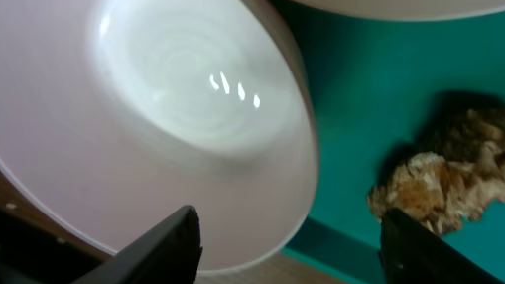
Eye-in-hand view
**Question:** Which way should I jog the tool to line it up with the white bowl located at (143, 110), left or right?
**Answer:** left

**Question:** Looking at this photo, what's the depth of the white bowl located at (143, 110)? Round it.
**Answer:** 0.15 meters

